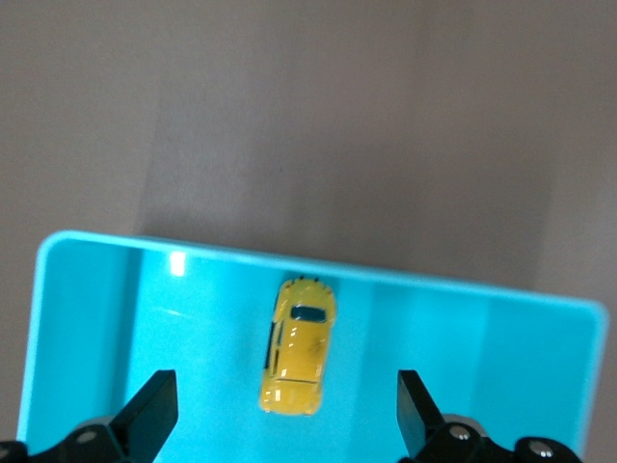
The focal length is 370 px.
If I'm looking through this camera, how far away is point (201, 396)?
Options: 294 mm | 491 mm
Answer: 294 mm
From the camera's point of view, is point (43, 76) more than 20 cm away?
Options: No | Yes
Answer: Yes
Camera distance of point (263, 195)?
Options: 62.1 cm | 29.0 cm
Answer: 29.0 cm
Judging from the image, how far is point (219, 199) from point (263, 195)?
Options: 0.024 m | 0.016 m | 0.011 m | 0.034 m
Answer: 0.034 m
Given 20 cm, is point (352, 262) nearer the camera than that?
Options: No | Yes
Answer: No
